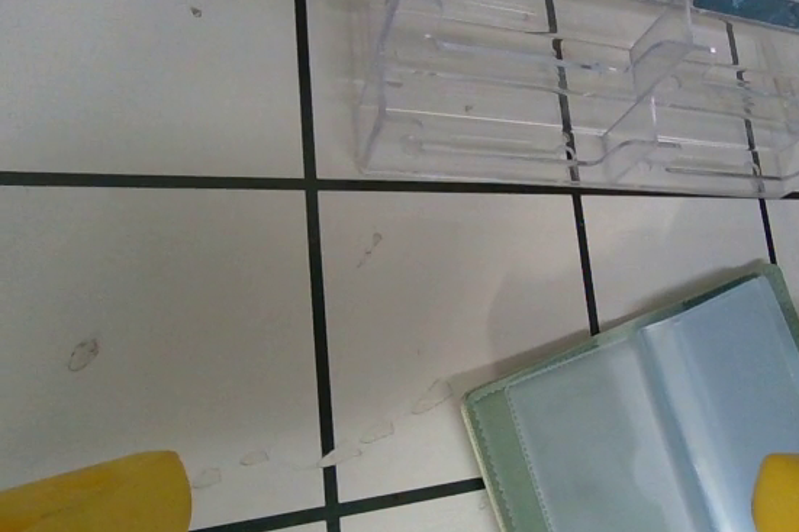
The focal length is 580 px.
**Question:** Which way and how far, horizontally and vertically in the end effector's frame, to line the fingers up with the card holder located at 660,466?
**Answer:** right by 69 millimetres and down by 79 millimetres

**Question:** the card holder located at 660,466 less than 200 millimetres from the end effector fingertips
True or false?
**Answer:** true

